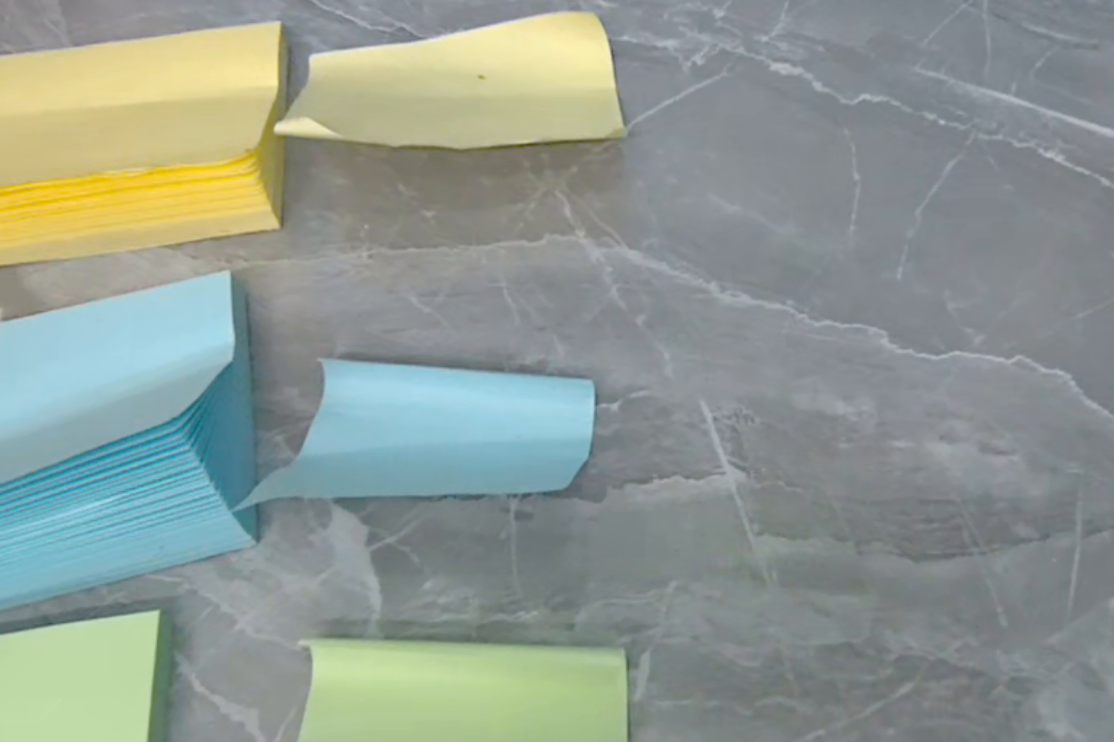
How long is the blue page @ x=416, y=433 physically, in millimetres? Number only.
77

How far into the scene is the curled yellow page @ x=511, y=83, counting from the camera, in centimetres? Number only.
32.3

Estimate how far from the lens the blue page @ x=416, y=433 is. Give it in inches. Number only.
10.2

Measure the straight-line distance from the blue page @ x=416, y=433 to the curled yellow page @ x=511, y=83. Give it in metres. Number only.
0.124

